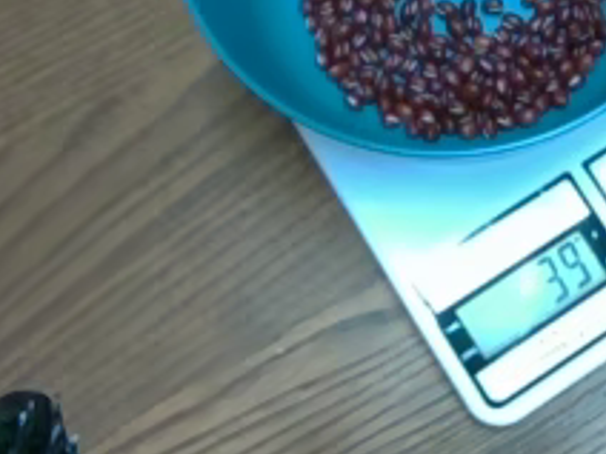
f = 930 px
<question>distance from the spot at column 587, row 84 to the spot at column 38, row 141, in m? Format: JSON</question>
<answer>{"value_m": 0.215}</answer>
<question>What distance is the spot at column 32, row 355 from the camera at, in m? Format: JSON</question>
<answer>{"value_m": 0.374}</answer>
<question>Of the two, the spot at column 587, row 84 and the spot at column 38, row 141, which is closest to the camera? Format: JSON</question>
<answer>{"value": "spot at column 587, row 84"}</answer>
